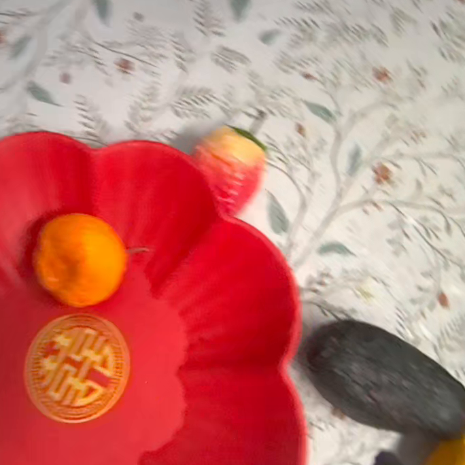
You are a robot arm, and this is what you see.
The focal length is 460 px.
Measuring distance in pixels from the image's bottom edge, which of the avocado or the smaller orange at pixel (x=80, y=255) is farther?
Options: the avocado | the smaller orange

the smaller orange

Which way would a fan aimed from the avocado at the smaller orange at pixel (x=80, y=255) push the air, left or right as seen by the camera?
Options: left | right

left

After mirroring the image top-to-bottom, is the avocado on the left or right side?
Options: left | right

right

